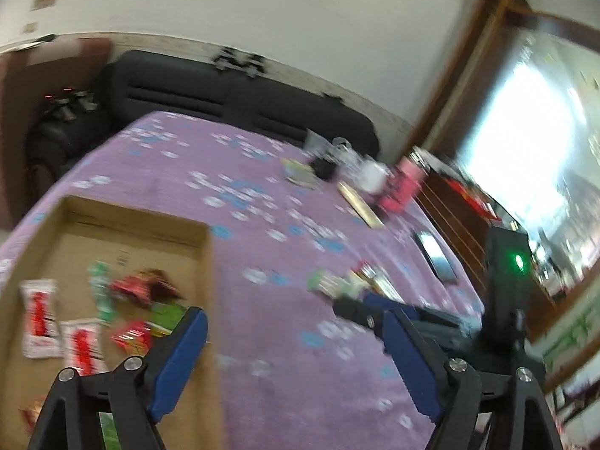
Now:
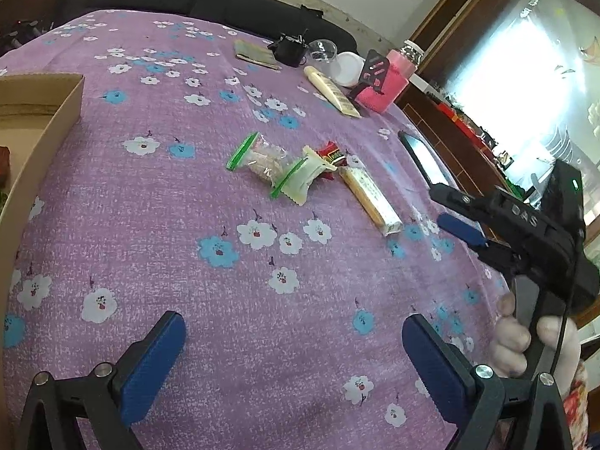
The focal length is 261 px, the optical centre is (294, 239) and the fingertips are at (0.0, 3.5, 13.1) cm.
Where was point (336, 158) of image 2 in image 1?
[369, 274]
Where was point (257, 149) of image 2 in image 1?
[322, 276]
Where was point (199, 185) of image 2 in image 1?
[295, 302]
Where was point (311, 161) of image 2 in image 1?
[354, 281]
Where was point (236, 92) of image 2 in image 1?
[299, 225]
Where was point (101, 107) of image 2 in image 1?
[219, 243]
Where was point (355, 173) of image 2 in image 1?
[380, 282]
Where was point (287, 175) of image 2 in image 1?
[343, 294]
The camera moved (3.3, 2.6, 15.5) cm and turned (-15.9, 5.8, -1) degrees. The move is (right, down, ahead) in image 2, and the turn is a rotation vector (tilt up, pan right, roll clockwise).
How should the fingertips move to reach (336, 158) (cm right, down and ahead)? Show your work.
In image 1: (369, 274)
Lens distortion: too large to triangulate
Depth by eye ≈ 24.7 cm
Right of the camera ≈ 4.1 cm
Down from the camera ≈ -7.9 cm
Offset = (right, down, depth) - fingertips = (4.1, -7.9, 24.7) - (0.0, 3.5, 13.1) = (4.1, -11.4, 11.6) cm
Between the fingers? no
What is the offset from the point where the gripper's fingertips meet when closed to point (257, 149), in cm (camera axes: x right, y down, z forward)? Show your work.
In image 1: (322, 276)
Lens distortion: too large to triangulate
Depth by eye ≈ 19.4 cm
Right of the camera ≈ -2.9 cm
Down from the camera ≈ -7.0 cm
Offset = (right, down, depth) - fingertips = (-2.9, -7.0, 19.4) - (0.0, 3.5, 13.1) = (-2.9, -10.5, 6.3) cm
Between the fingers? no
